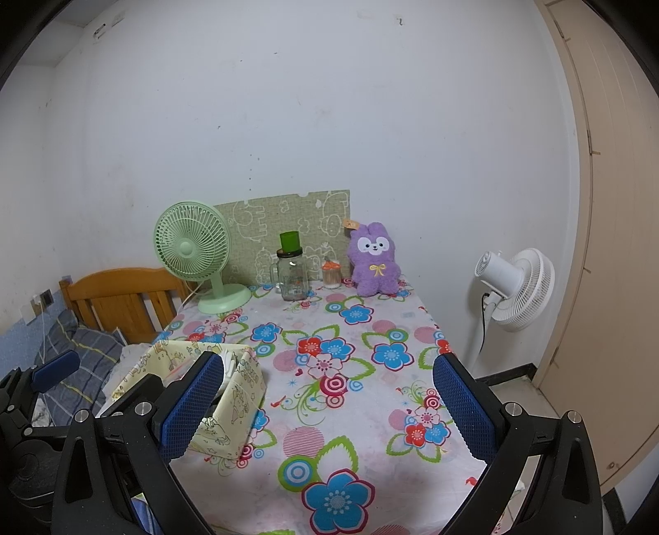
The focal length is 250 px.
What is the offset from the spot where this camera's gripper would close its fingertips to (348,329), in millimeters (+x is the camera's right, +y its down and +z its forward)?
(46, 69, 430)

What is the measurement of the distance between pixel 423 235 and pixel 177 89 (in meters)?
0.994

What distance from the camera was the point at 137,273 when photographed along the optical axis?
78.7 cm

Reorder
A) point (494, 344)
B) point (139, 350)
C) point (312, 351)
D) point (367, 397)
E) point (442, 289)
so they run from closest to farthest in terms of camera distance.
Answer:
point (367, 397) < point (312, 351) < point (139, 350) < point (442, 289) < point (494, 344)

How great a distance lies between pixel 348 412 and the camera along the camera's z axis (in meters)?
0.349

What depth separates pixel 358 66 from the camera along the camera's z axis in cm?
56.6

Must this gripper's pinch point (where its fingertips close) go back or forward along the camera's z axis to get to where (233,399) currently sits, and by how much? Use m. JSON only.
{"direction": "forward", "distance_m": 0.156}

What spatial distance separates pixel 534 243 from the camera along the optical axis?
2.576 feet

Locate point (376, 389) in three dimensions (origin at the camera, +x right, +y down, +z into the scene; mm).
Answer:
(80, 176, 387)

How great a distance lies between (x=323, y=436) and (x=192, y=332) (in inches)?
17.75

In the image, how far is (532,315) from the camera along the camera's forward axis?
0.561m

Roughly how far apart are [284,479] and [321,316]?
41.4 cm

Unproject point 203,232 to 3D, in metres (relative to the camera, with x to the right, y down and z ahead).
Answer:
(-0.299, -0.119, 0.552)

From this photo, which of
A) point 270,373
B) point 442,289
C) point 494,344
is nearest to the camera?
point 270,373

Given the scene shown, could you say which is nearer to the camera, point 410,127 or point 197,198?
point 410,127

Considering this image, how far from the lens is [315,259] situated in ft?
2.685

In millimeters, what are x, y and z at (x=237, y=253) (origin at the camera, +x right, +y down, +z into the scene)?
(-301, -96, 806)

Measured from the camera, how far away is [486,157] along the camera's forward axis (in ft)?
2.199

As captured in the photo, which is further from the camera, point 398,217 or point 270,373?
point 398,217

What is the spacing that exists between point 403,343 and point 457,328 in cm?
57.9

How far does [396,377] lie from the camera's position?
406 mm

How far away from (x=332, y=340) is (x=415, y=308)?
23.5cm

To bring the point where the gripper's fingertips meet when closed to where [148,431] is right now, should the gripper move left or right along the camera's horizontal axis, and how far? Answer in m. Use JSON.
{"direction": "left", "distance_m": 0.054}

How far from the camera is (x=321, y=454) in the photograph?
11.16 inches

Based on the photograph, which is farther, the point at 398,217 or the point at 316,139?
the point at 398,217

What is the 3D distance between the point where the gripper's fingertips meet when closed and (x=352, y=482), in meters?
0.239

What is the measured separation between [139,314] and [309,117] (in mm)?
997
